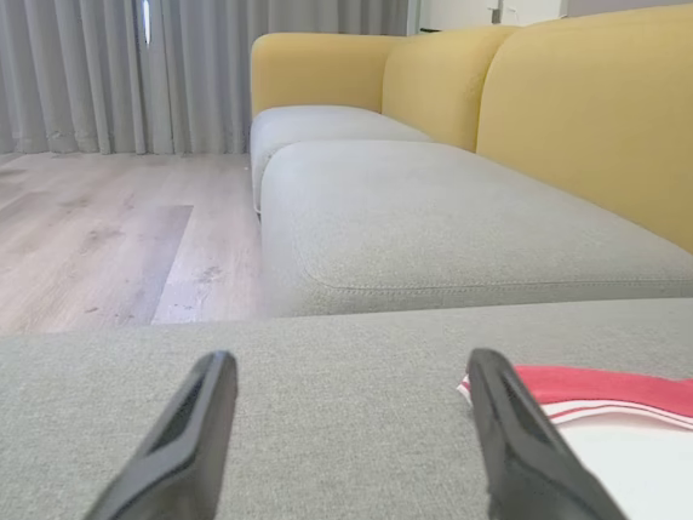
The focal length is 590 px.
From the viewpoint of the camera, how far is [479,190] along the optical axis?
975 mm

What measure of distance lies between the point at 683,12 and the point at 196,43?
2.996 metres

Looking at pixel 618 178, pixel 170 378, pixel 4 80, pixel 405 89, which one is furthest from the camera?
pixel 4 80

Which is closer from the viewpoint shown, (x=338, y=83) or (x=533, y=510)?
(x=533, y=510)

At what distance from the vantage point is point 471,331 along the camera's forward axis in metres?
0.429

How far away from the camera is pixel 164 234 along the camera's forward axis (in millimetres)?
2000

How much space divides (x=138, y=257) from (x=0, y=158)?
2.109 m

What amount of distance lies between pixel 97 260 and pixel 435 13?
2166 mm

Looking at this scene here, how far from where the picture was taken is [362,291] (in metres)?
0.649

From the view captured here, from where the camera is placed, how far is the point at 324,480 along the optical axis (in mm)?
264

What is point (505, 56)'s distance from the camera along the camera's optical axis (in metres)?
1.563

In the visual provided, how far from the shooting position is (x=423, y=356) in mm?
383

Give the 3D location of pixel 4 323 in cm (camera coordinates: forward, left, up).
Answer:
(130.7, 76.6, -14.1)

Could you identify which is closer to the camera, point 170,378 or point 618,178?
point 170,378

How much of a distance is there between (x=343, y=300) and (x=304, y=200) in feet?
1.181

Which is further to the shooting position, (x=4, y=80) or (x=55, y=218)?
(x=4, y=80)

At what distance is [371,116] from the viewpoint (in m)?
2.320

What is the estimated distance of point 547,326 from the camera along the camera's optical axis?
17.40 inches

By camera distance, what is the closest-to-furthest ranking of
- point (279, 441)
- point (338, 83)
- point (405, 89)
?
point (279, 441) → point (405, 89) → point (338, 83)

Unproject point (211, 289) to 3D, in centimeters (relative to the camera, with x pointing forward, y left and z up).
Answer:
(154.7, 35.3, -7.7)

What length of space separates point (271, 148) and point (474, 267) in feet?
3.972

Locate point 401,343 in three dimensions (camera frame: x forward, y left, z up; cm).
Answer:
(41.1, -3.9, -5.9)

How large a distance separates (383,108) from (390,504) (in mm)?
2683
